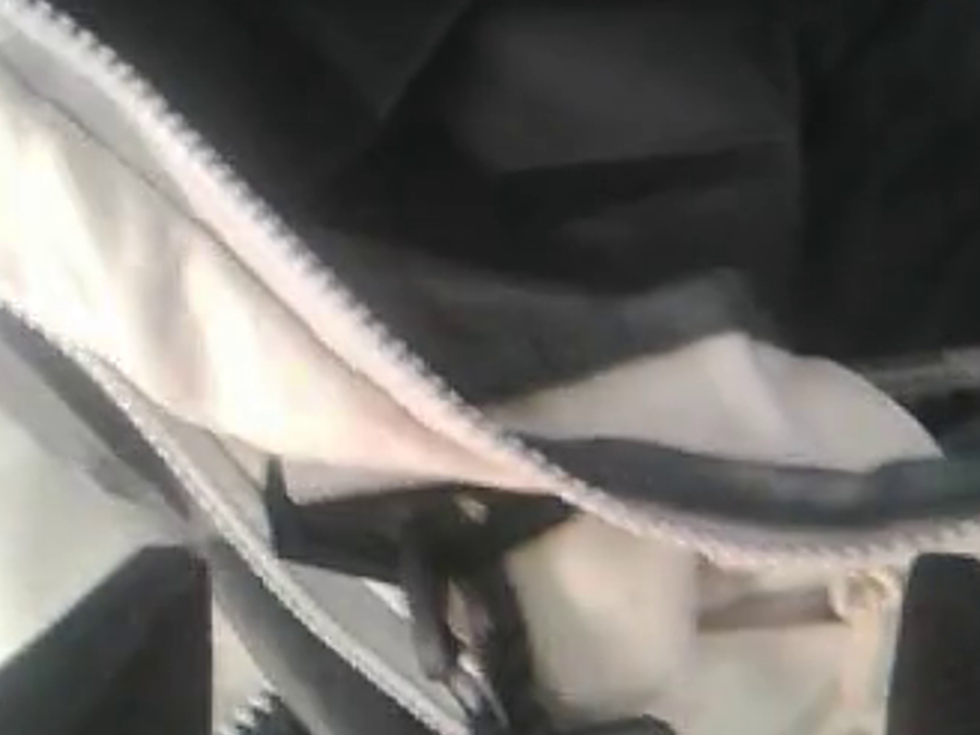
<question>Does reaching the zip seen at (x=264, y=240) mean moving the hand left or right?</question>
<answer>left</answer>
<question>Along the approach vector, what's the offset from the TCP to the zip seen at (x=264, y=240), in mm? Leave out the unit.</question>
<answer>76</answer>
